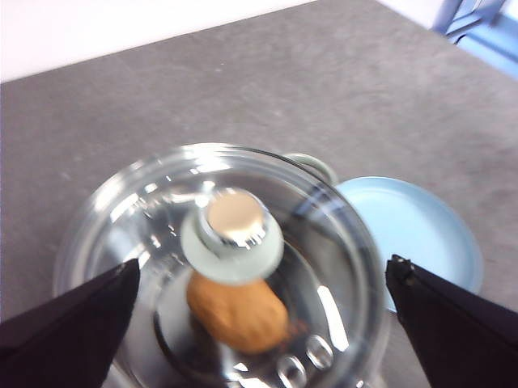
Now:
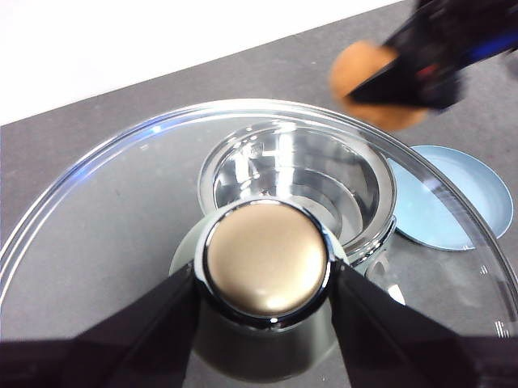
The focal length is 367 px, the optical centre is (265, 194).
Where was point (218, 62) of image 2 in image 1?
[88, 65]
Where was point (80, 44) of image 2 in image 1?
out of view
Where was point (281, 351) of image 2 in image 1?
moved
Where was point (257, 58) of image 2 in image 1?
[144, 61]
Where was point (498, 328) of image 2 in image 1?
out of view
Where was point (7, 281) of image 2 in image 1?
out of view
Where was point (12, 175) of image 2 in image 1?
out of view
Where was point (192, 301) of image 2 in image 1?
on the gripper
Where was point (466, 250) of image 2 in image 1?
hidden
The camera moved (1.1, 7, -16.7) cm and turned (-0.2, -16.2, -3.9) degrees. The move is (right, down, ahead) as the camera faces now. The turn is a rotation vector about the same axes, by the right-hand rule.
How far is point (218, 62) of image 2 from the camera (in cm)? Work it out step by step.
In image 1: (88, 65)
Lens distortion: small
Without the rotation = (88, 65) rotated by (0.2, 16.2, 3.9) degrees = (211, 67)
Disparity in x = 211 - 218 = -7 px, too small to triangulate
Estimated depth ≈ 84.6 cm
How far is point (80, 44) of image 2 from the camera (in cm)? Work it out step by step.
In image 1: out of view, so can't triangulate
Estimated depth ≈ 69.5 cm
